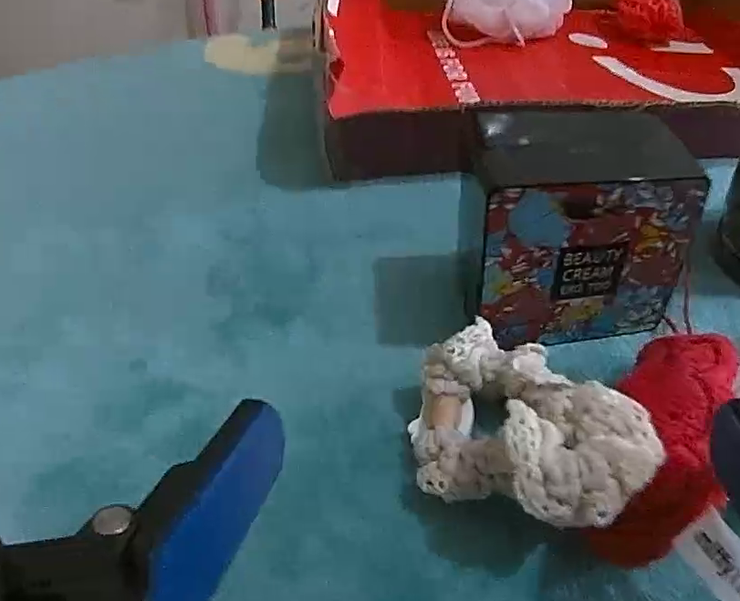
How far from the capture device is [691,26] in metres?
0.411

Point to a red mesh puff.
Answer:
[647, 2]

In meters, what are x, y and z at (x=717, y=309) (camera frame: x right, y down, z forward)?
(0.130, 0.006, 0.182)

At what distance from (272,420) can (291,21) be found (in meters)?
1.338

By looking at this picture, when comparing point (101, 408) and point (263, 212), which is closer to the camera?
point (101, 408)

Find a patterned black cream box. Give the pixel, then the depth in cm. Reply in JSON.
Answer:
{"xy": [586, 237], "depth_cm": 14.6}

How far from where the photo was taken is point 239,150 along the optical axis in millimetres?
281

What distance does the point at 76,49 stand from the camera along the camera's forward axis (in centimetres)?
124.5

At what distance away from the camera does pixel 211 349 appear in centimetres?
18.6

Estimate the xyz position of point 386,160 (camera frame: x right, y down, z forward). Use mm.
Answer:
(6, -62, 243)

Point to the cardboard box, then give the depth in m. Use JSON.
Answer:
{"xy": [549, 73], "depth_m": 0.324}

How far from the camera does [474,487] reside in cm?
13.3

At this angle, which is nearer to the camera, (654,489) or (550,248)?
(654,489)

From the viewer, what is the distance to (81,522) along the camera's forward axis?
142 mm

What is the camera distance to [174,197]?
10.03 inches

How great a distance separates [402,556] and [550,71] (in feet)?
1.009

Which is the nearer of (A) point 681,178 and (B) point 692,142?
(A) point 681,178

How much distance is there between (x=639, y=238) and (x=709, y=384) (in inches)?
1.91

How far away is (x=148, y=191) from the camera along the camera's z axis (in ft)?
0.853

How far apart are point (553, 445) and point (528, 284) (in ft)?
0.186
